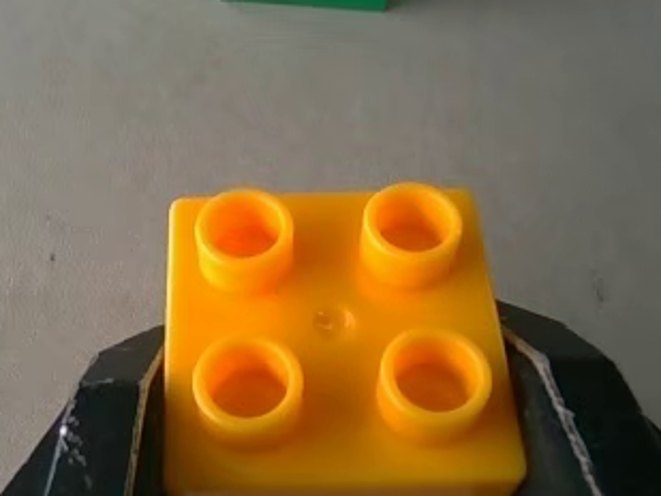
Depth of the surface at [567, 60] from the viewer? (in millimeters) 149
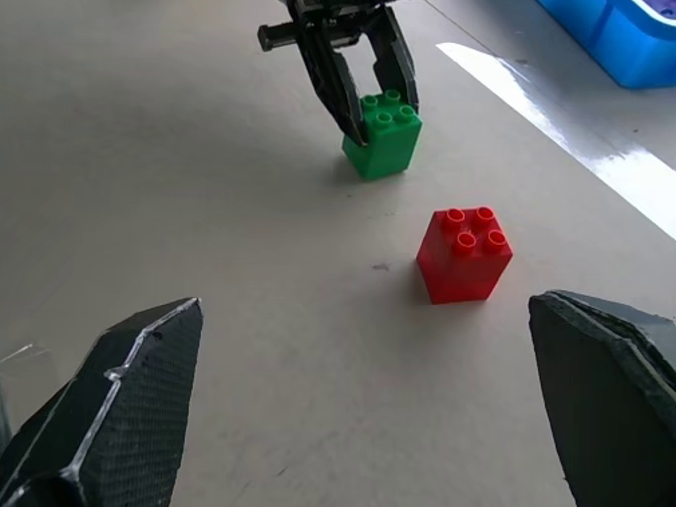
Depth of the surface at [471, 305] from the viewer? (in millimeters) 261
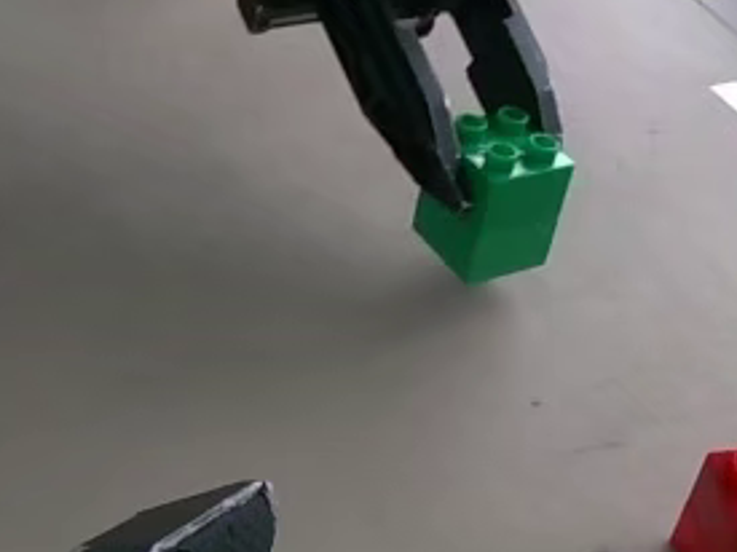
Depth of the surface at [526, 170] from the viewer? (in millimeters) 299
